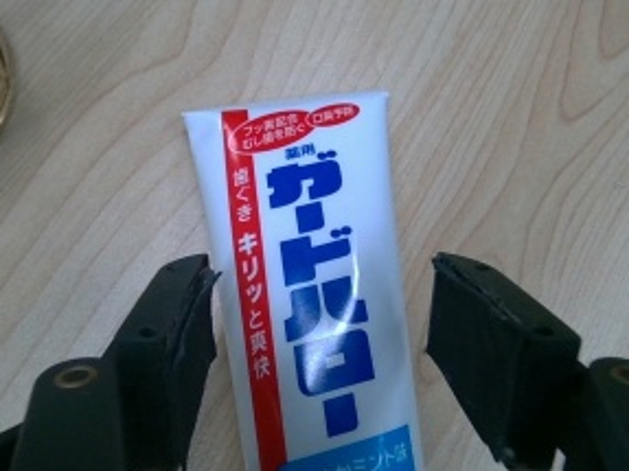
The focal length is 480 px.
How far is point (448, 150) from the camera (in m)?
0.151
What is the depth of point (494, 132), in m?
0.152
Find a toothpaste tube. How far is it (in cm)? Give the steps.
Pixel: (290, 156)
Opposite edges: (227, 325), (402, 307)
Apparent size = √((402 - 227)² + (325 - 307)²) = 176 px
Actual size ≈ 4.3 cm
Depth = focal length · actual size / apparent size = 480 · 4.3 / 176 = 11.7 cm
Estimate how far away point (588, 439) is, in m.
0.064
